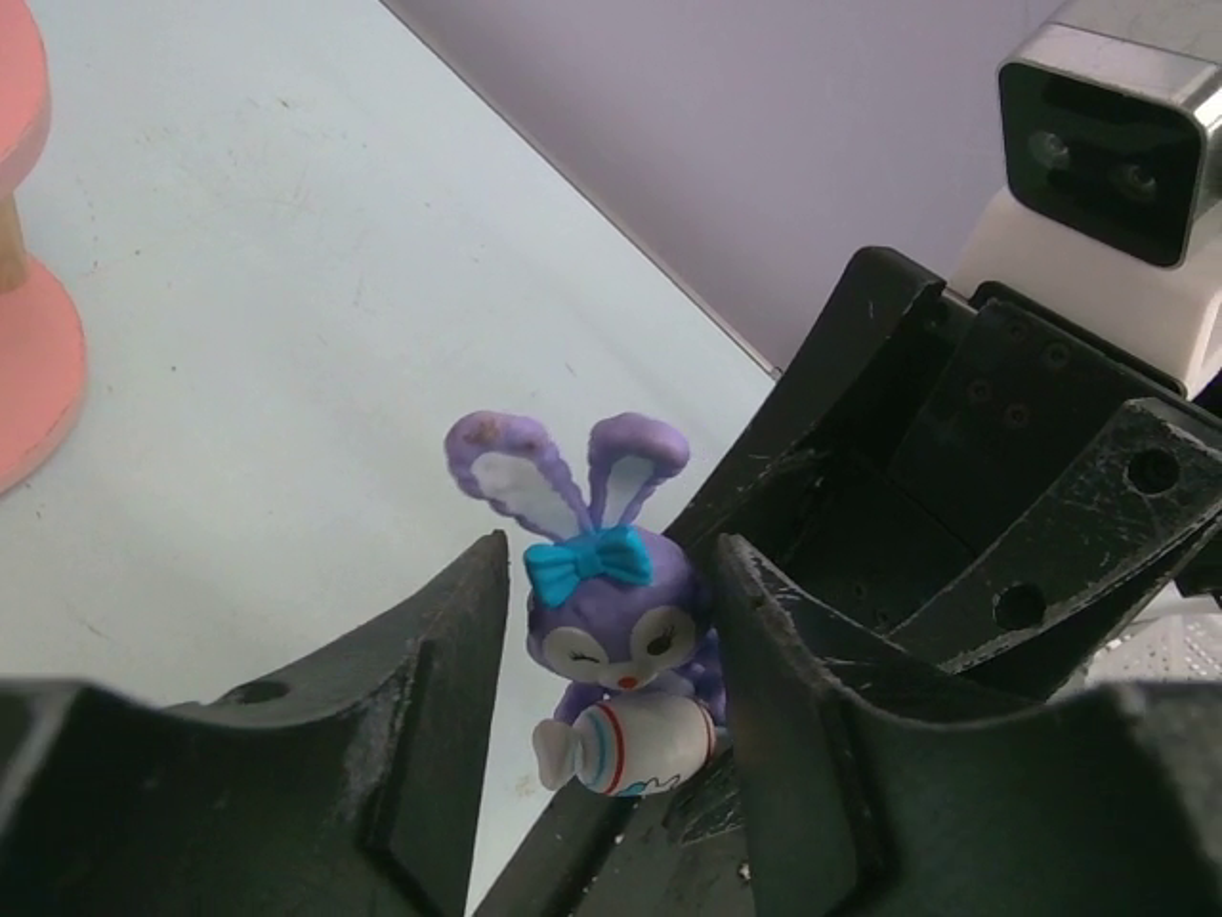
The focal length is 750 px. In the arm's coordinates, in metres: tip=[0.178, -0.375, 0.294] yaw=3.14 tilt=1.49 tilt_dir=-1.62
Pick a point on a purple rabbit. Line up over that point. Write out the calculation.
Purple rabbit: pixel (617, 606)
Where the gripper would land: (608, 553)
Gap right in the picture ≈ -0.004 m
Gap up in the picture ≈ -0.016 m
Picture right, in the arm's axes = (cos(yaw), sin(yaw)) = (cos(3.14), sin(3.14)) = (-1.000, 0.002)
Picture up, in the arm's axes = (-sin(yaw), cos(yaw)) = (-0.002, -1.000)
Move = gap right * picture right + gap up * picture up = -0.004 * (-1.000, 0.002) + (-0.016) * (-0.002, -1.000) = (0.004, 0.016) m
New position = tip + move = (0.178, -0.375) + (0.004, 0.016) = (0.182, -0.359) m
Distance to move = sqrt(0.004^2 + 0.016^2) = 0.016 m
Already lined up (within 0.02 m)? 0.016 < 0.02, so yes
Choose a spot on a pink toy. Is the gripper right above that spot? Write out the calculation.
Pink toy: pixel (41, 323)
Where the gripper would land: (608, 553)
Gap right in the picture ≈ -0.190 m
Gap up in the picture ≈ 0.194 m
Picture right, in the arm's axes = (cos(yaw), sin(yaw)) = (cos(3.14), sin(3.14)) = (-1.000, 0.002)
Picture up, in the arm's axes = (-sin(yaw), cos(yaw)) = (-0.002, -1.000)
Move = gap right * picture right + gap up * picture up = -0.190 * (-1.000, 0.002) + 0.194 * (-0.002, -1.000) = (0.190, -0.194) m
New position = tip + move = (0.178, -0.375) + (0.190, -0.194) = (0.368, -0.569) m
Distance to move = sqrt(0.190^2 + (-0.194)^2) = 0.272 m
Lined up (within 0.02 m)? 0.272 >= 0.02, so no
